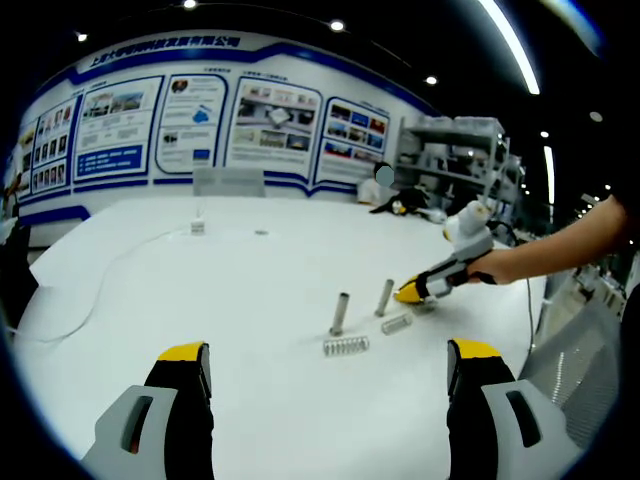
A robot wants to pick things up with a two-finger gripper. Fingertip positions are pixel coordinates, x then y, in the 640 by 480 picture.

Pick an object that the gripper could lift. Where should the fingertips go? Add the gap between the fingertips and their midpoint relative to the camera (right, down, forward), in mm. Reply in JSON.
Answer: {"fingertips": [[313, 352], [373, 341]], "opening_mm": 79, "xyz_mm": [23, 119, 225]}

